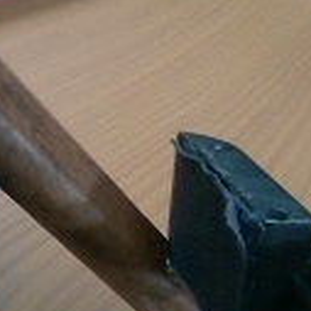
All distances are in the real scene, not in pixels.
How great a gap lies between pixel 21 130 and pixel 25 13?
0.347ft

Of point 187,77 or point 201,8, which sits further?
point 201,8

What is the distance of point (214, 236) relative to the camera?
8.8cm

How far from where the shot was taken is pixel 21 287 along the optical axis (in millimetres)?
127

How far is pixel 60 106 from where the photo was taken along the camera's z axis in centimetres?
16.8

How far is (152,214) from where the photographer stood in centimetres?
17.1

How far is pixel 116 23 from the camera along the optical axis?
0.690 feet

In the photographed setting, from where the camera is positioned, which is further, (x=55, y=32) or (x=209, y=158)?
(x=55, y=32)

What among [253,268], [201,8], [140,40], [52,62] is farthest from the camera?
[201,8]

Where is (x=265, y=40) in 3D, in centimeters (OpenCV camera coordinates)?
(5.1, -5.6, 28.0)

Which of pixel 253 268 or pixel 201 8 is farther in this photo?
pixel 201 8

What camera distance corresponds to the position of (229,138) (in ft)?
0.71

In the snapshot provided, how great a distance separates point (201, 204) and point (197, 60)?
5.87 inches

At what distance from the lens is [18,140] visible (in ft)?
0.27

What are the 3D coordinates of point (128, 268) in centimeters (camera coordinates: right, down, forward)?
(-0.5, 2.1, 9.8)

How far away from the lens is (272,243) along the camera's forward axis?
0.08 metres

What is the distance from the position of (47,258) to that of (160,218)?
4.6 cm

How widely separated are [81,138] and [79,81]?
0.078ft

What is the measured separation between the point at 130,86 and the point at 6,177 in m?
0.12

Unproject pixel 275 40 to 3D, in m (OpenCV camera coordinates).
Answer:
(0.057, -0.057, 0.286)

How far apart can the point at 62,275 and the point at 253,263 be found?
71 millimetres

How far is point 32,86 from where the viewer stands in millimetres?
165

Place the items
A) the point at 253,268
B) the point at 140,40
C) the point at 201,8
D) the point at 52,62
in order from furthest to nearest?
1. the point at 201,8
2. the point at 140,40
3. the point at 52,62
4. the point at 253,268
